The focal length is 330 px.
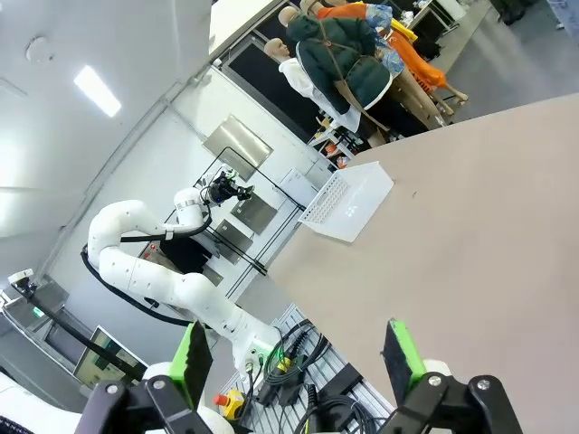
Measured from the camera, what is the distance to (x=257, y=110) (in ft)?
14.183

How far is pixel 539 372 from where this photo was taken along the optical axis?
9.34 inches

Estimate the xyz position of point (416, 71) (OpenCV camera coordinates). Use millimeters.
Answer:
(1106, -1400, 2525)

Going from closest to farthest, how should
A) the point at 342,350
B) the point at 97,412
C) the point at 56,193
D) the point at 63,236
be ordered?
1. the point at 97,412
2. the point at 342,350
3. the point at 56,193
4. the point at 63,236

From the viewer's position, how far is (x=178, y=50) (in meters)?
3.011

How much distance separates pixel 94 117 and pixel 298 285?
9.083 feet

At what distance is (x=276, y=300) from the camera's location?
3232mm

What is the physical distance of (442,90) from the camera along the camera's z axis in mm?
3117

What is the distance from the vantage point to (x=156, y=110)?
12.667 feet

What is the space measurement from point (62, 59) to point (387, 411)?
2.394m

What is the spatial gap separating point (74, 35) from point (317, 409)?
2.263 meters

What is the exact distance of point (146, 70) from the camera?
277.7 centimetres

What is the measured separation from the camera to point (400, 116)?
2053mm

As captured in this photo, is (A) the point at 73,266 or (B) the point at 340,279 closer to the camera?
(B) the point at 340,279

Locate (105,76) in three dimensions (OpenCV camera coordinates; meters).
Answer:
(-1.522, -1.266, 2.190)

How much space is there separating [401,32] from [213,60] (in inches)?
106.85

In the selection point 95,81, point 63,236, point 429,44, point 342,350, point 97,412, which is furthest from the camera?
point 429,44

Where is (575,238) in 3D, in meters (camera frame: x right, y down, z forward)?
(0.338, 0.009, 0.285)

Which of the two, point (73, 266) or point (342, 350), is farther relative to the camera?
point (73, 266)

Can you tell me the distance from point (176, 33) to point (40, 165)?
1764mm

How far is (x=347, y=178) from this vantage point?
1.032m

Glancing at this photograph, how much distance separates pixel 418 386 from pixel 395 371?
0.094 feet

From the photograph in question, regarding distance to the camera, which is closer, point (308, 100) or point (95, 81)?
point (95, 81)
